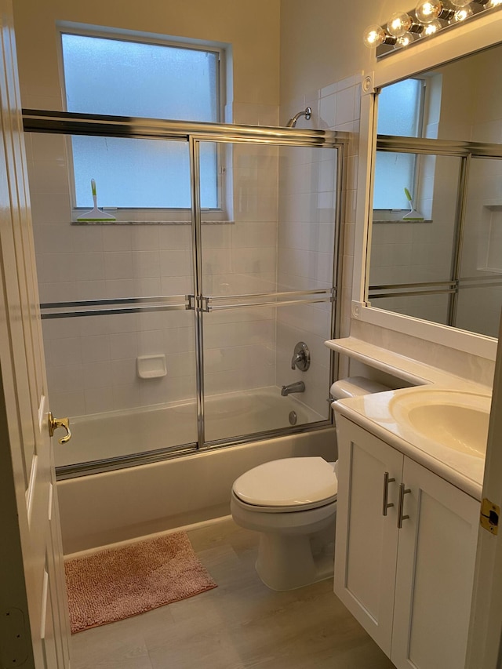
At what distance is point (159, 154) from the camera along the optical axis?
2570 millimetres

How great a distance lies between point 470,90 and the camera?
5.44ft

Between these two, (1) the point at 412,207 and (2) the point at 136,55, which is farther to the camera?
(2) the point at 136,55

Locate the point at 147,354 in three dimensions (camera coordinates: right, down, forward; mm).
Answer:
(-576, 114, 2793)

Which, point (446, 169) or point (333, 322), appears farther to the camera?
point (333, 322)

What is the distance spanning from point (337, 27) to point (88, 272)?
67.2 inches

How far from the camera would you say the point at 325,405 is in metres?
2.77

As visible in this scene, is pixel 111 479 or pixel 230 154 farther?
pixel 230 154

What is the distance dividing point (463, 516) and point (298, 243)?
195cm

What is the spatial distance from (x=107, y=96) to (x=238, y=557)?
96.5 inches

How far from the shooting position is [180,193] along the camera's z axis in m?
2.57

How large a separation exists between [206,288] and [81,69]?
53.7 inches

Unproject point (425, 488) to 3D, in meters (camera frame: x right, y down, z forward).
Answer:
(0.43, 0.38, 1.24)

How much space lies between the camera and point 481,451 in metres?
1.47

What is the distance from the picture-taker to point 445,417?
1541mm

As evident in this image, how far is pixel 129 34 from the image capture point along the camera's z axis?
2.68 meters

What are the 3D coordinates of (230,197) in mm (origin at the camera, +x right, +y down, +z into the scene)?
(-117, -771, 2809)

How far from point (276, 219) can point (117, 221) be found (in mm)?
903

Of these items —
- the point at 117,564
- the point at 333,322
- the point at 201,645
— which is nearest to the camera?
the point at 201,645

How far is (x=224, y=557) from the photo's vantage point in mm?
2215

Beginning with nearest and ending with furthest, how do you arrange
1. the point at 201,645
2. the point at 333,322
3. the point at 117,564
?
the point at 201,645
the point at 117,564
the point at 333,322

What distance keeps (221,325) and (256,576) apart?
123cm

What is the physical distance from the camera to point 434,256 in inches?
75.9
